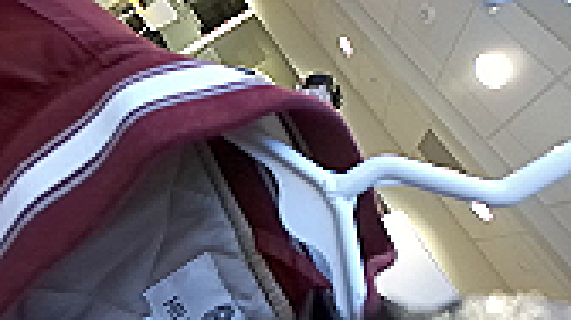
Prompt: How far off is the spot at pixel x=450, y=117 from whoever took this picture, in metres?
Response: 2.465 metres

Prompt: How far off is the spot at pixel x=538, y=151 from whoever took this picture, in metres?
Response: 2.016 metres

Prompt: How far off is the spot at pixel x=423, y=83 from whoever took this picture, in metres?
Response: 2.554 metres

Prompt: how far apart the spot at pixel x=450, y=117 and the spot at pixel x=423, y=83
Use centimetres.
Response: 36.2 centimetres

